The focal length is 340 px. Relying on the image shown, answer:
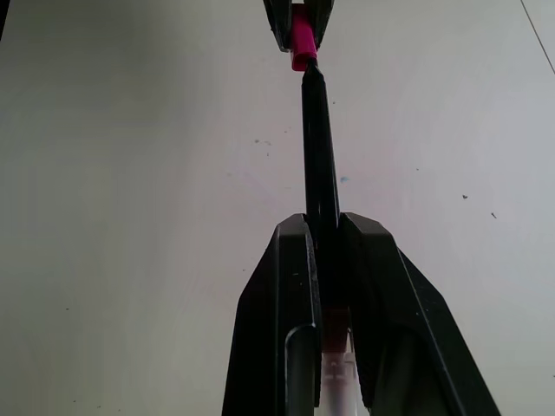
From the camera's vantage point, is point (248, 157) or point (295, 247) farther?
point (248, 157)

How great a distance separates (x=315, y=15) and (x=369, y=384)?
123 mm

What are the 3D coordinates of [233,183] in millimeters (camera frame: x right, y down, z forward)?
(-22, -14, 190)

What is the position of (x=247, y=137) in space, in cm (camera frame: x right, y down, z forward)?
(-1.5, -4.2, 20.3)

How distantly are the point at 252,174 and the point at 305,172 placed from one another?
0.097 m

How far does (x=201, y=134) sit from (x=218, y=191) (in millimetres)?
37

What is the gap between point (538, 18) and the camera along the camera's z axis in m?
0.323

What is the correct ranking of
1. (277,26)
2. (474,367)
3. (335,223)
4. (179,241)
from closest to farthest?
(474,367), (335,223), (277,26), (179,241)

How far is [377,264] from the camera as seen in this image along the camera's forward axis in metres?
0.068

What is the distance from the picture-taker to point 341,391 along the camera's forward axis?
0.263 ft

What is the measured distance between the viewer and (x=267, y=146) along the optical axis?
203 millimetres

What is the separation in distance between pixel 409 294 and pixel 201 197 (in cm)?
13.7

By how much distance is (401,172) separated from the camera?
0.215 meters

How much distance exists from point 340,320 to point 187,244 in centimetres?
10.9

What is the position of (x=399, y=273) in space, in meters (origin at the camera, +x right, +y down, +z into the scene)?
(0.025, 0.013, 0.066)

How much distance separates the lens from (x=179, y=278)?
0.164 meters

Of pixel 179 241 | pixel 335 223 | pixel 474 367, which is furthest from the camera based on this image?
pixel 179 241

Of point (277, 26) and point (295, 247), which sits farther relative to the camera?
point (277, 26)

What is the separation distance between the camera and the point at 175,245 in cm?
17.0

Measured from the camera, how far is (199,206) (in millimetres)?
180

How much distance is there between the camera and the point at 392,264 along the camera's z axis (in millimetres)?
68

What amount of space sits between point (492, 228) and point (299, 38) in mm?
172
